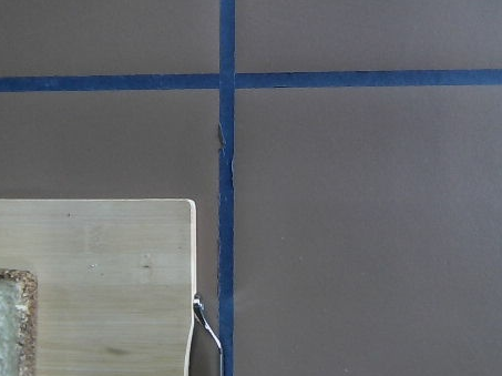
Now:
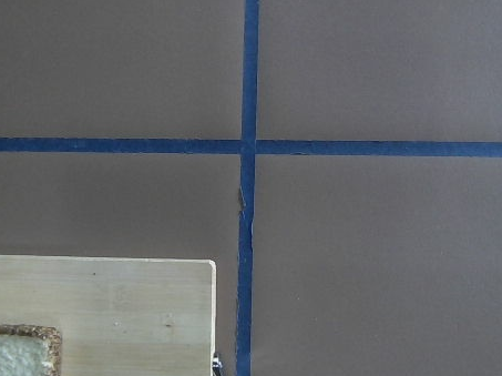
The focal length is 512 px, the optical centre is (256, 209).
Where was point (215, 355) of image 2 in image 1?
[196, 296]
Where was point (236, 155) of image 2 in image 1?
[214, 90]
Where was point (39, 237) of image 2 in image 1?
[12, 180]
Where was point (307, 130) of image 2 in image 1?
[288, 61]
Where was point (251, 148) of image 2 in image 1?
[229, 82]
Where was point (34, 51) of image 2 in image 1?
out of view
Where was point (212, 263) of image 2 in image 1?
[191, 202]
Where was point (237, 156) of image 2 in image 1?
[216, 91]
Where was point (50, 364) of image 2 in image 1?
[24, 307]
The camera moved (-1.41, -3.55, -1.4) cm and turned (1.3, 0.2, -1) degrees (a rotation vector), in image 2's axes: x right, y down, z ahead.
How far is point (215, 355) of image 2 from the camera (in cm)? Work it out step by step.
In image 1: (196, 296)
Lens distortion: small
With the camera's turn undone = (196, 296) rotated by (-1.3, -0.2, 1) degrees = (192, 307)
Disparity in y = 307 − 355 = -48 px
Pixels from centre = 307 − 209 = 98 px
Depth = (focal length × move down − pixels from centre × move ahead) ÷ disparity = (512 × (-3.55) − 98 × (-1.4)) ÷ (-48) = (-1817.6 − (-137.2)) ÷ (-48) = -1680.4 ÷ (-48) = 35.0 cm
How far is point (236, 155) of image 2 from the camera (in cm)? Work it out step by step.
In image 1: (214, 90)
Lens distortion: small
With the camera's turn undone = (214, 90) rotated by (-1.3, -0.2, 1) degrees = (214, 101)
Disparity in y = 101 − 155 = -54 px
Pixels from centre = 101 − 209 = -108 px
Depth = (focal length × move down − pixels from centre × move ahead) ÷ disparity = (512 × (-3.55) − (-108) × (-1.4)) ÷ (-54) = (-1817.6 − 151.2) ÷ (-54) = -1968.8 ÷ (-54) = 36.5 cm
